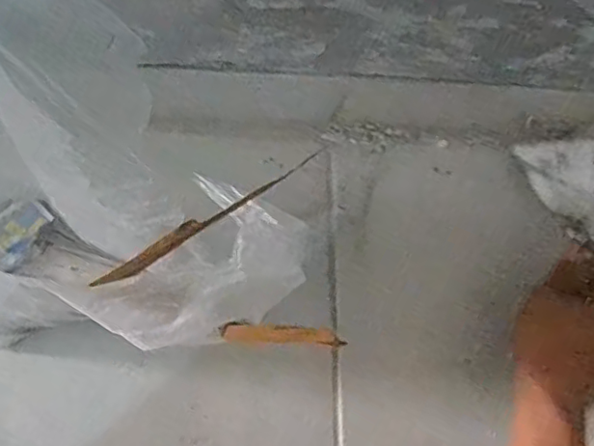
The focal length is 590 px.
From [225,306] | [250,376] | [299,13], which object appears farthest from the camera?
[250,376]

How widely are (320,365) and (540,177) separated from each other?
0.255 meters

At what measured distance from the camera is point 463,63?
1.505 ft

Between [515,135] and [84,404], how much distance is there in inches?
17.37

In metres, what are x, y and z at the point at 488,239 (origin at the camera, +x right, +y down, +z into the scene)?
(0.162, 0.015, 0.537)

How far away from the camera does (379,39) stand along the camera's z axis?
423 mm

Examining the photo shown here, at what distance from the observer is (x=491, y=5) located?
38.4 centimetres

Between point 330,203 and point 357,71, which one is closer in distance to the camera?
point 357,71

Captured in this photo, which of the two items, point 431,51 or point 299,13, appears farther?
point 431,51

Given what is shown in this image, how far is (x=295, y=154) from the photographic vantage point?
0.544 metres

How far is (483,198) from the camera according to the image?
1.812 feet

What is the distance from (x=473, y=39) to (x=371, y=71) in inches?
2.98

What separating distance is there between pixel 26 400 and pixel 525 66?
46.0 centimetres

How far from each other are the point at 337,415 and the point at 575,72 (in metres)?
0.322

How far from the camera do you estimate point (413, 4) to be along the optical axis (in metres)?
0.381

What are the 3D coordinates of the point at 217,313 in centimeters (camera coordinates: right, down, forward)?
(-3.6, 4.0, 26.2)

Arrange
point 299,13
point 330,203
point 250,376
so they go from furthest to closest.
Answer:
point 330,203, point 250,376, point 299,13

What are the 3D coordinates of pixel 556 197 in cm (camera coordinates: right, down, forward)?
(21.9, -2.2, 54.2)

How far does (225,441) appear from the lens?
0.477 meters

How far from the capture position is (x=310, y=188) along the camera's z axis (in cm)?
53.9

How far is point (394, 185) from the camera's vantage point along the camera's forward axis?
556 mm

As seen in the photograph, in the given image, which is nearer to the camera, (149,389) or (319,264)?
(149,389)

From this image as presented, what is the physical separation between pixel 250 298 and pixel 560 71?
1.108ft
